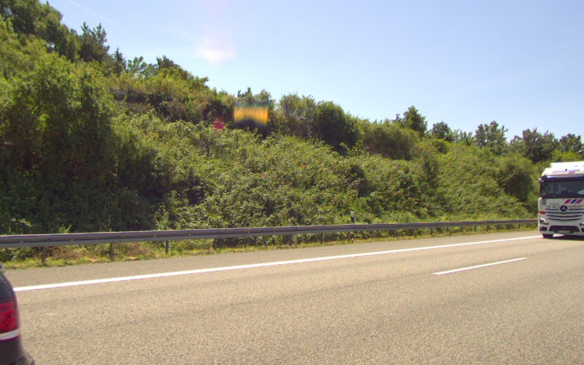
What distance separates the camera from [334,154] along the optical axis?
1408 inches

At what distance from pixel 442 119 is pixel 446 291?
66455 mm

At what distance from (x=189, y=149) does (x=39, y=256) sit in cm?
1094

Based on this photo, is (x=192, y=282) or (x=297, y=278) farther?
(x=297, y=278)

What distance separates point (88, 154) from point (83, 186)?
1.43 m

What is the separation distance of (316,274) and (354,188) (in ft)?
62.6

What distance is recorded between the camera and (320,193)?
86.1 ft

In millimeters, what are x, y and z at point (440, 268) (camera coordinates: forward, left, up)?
(12190, -3534, -2008)

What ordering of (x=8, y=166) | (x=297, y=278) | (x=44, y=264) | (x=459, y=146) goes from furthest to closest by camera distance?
1. (x=459, y=146)
2. (x=8, y=166)
3. (x=44, y=264)
4. (x=297, y=278)

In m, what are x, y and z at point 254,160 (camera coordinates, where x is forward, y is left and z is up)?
(26.34, 2.10, 1.15)

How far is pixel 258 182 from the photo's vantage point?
24.0 m

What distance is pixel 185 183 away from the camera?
20.7 m

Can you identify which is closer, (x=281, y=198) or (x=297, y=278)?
(x=297, y=278)

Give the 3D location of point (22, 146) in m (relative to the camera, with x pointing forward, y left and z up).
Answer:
(16.63, 9.95, 1.32)

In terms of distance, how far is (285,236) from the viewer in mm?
21545

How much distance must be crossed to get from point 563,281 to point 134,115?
2038 centimetres

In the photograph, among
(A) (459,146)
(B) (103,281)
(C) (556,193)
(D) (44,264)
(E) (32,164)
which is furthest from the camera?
(A) (459,146)

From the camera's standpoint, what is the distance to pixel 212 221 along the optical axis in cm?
1942

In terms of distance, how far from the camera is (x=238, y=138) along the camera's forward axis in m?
29.2

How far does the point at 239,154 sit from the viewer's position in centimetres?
2670

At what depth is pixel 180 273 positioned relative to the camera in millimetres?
10384

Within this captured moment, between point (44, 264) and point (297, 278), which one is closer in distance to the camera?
point (297, 278)

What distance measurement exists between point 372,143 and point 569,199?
64.9 feet
